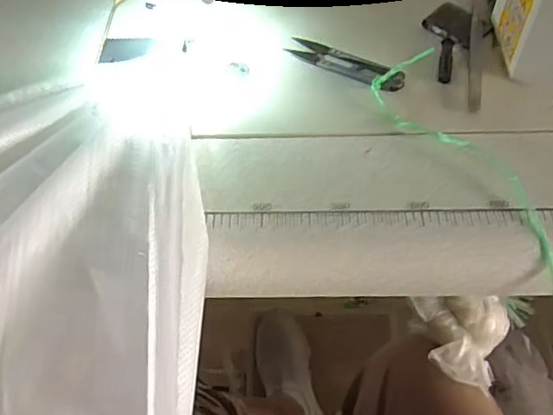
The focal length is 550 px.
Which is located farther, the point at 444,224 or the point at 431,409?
the point at 431,409

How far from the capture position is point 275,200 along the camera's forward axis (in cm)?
35.6

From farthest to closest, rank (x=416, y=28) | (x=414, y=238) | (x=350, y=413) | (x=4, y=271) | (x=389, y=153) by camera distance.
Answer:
(x=350, y=413) > (x=416, y=28) > (x=389, y=153) > (x=414, y=238) > (x=4, y=271)

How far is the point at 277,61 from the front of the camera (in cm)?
43.3

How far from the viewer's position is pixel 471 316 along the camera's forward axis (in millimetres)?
499

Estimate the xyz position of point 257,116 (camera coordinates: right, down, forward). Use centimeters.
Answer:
(-1.4, -6.6, 40.1)

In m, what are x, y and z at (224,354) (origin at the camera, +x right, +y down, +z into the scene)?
(-0.090, 0.254, 0.954)

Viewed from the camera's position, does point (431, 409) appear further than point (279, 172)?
Yes

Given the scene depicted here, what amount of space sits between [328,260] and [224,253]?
64mm

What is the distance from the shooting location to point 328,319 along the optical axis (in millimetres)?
910

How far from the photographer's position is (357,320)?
90.1cm

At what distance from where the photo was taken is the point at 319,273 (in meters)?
0.343

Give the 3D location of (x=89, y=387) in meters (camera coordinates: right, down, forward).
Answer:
(-0.092, 0.088, 0.271)

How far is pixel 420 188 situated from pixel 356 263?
0.068 metres

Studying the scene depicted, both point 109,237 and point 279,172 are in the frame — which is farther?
point 279,172

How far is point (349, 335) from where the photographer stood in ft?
2.945

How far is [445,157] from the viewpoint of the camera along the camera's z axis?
375 mm

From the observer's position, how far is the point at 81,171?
1.092ft

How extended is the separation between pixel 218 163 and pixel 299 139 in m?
0.061

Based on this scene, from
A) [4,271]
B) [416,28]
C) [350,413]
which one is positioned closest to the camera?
[4,271]

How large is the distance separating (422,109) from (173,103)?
18.0 cm

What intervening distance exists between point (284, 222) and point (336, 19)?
210 millimetres

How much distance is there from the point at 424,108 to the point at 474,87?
4.3 cm
